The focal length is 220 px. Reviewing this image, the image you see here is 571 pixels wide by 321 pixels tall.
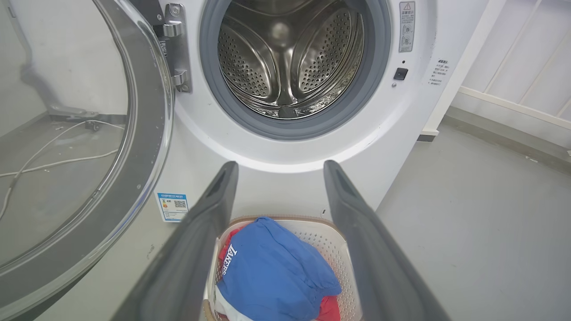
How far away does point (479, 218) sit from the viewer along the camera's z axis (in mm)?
809

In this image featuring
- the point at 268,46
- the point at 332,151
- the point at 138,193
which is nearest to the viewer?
the point at 138,193

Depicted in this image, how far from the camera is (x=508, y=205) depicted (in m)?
0.879

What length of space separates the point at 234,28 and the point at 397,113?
55.0 cm

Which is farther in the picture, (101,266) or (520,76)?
(520,76)

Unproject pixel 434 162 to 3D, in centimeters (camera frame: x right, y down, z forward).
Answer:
(76.2, 4.3, 108.8)

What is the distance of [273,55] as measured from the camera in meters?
0.739

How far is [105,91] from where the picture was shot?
9.48 inches

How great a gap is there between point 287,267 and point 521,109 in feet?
5.825

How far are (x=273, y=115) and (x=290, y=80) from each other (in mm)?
361

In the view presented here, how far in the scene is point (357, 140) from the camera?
0.506m

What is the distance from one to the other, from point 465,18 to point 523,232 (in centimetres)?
89.1

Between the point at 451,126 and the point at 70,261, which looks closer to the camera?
the point at 70,261

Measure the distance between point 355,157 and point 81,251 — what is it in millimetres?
492

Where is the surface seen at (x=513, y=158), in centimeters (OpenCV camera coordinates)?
(133.0, 2.9, 120.2)

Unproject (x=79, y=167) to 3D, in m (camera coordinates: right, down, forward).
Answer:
(-0.235, 0.016, 0.245)

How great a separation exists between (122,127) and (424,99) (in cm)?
52.3

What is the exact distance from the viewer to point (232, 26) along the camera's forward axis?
682 mm

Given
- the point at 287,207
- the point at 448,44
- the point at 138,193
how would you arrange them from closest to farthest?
1. the point at 138,193
2. the point at 448,44
3. the point at 287,207

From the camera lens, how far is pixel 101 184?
0.277 metres

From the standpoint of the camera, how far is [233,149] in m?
0.497

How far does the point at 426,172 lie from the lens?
101.8 cm

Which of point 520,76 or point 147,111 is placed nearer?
point 147,111
